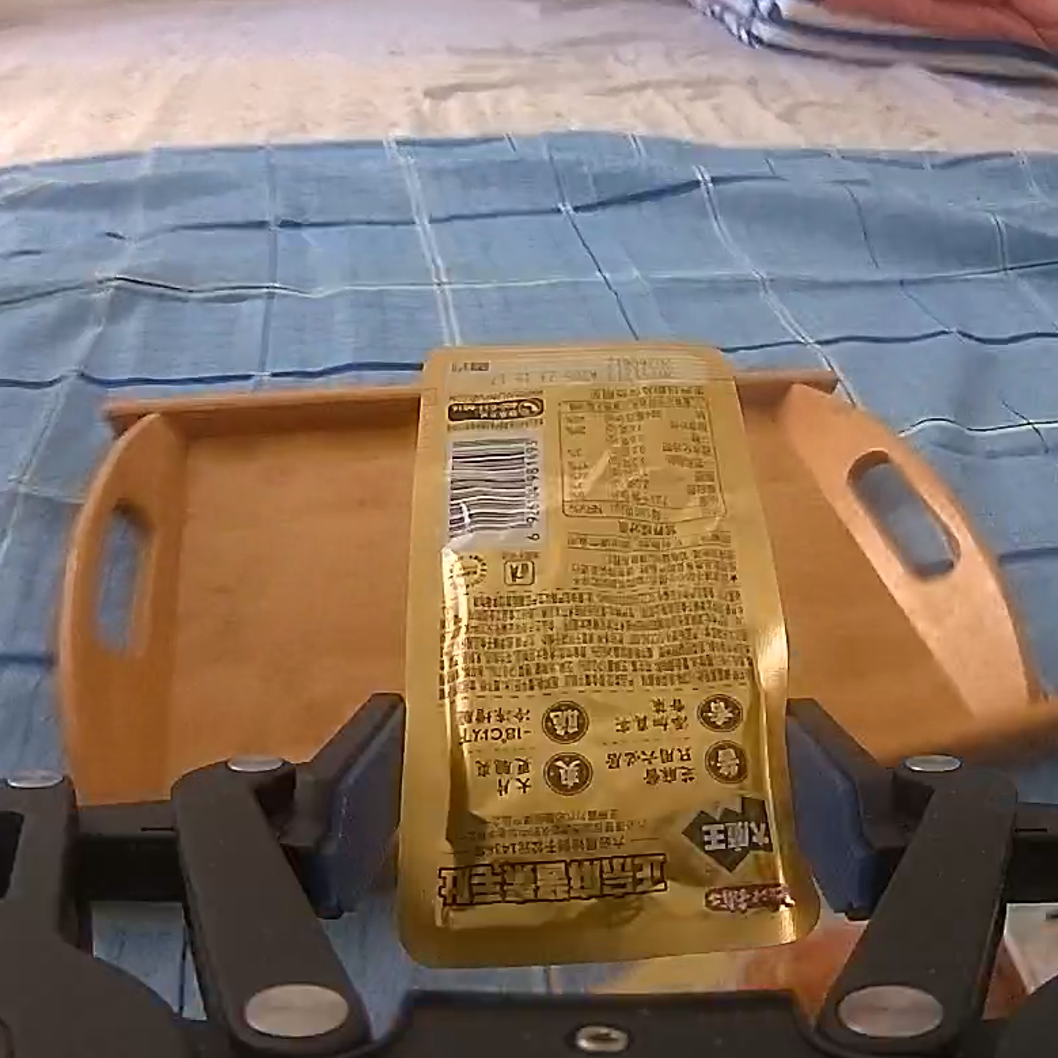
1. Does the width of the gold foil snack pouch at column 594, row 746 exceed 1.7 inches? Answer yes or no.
Yes.
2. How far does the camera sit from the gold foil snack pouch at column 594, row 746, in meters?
0.145 meters.
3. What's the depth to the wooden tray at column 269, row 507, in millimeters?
424 millimeters.
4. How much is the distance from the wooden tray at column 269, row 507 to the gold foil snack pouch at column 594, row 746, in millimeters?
314 millimeters.
